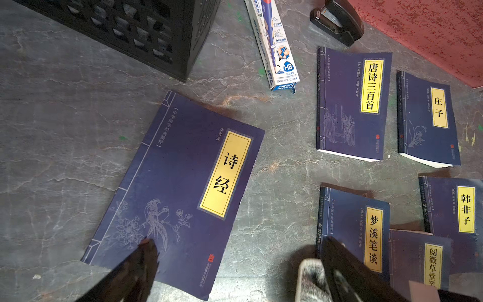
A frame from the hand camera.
Which of the black stapler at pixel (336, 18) or the dark blue book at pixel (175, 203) would a wiper moving downward from the image's top border reach sooner?

the black stapler

If the camera were focused on the black stapler, would switching to the dark blue book mean focusing farther away?

no

Which edge of the dark blue book, right or left as the camera sees it, should a person grab to hold it at the end nearest the gripper?

right

If you widened the canvas to add room next to the black stapler on the side away from the dark blue book, which edge would you extend, left or right?

right

If both were the same real size, which would look smaller in the photo: the black stapler or the dark blue book?

the black stapler

Of left or right, which half of the picture lacks the black stapler?

left

